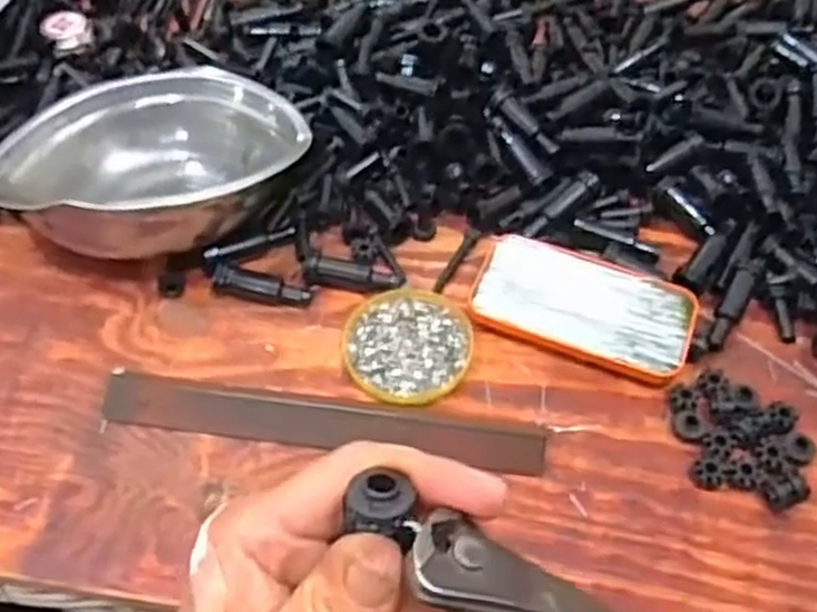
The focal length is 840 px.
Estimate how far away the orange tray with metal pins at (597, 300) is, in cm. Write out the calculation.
Edge pixels: (479, 272), (690, 345)
Actual span ≈ 15.1 cm
Span in the image = √((690 - 479)² + (345 - 272)²) = 223 px
Depth = focal length · actual span / span in the image = 840 · 15.1 / 223 = 56.9 cm
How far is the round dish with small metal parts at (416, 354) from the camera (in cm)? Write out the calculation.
Edge pixels: (341, 346), (474, 346)
Actual span ≈ 8.8 cm
Span in the image = 474 - 341 = 133 px
Depth = focal length · actual span / span in the image = 840 · 8.8 / 133 = 55.6 cm
